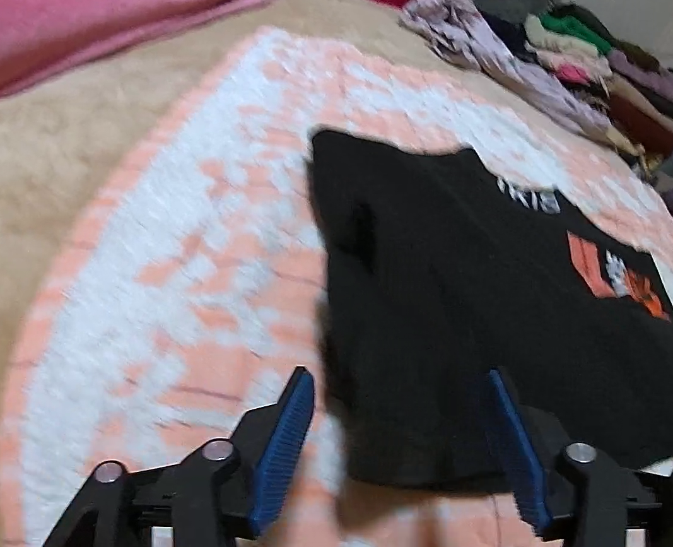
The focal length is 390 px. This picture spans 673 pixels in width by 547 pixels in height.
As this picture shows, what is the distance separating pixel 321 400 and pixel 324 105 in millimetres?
326

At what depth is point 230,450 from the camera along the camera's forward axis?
0.075 meters

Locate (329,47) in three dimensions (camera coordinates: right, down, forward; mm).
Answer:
(-23, -356, 543)

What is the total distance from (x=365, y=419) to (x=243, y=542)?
72mm

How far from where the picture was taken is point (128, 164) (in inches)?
9.34

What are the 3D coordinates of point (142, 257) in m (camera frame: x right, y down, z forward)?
(-0.105, -0.009, 0.191)

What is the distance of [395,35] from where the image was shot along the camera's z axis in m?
0.850

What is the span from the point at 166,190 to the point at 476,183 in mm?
248

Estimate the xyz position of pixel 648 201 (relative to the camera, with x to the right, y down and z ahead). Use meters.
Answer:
(0.690, -0.171, 0.656)

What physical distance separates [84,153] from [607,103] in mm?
1989

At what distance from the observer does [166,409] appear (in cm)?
14.1

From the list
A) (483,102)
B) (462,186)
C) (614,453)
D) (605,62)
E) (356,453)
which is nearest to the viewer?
(356,453)

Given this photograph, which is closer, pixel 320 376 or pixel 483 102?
pixel 320 376

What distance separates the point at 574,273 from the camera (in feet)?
0.929

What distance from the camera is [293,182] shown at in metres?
0.271

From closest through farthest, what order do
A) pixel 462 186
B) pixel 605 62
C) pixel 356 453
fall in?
pixel 356 453 → pixel 462 186 → pixel 605 62

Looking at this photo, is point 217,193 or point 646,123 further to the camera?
point 646,123

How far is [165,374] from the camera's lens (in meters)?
0.152

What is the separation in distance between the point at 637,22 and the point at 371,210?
2.746 metres

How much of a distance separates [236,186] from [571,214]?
34.2 centimetres

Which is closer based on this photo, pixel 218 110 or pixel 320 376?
pixel 320 376

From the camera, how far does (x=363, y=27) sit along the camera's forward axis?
0.802 metres

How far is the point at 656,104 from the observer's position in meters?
1.323
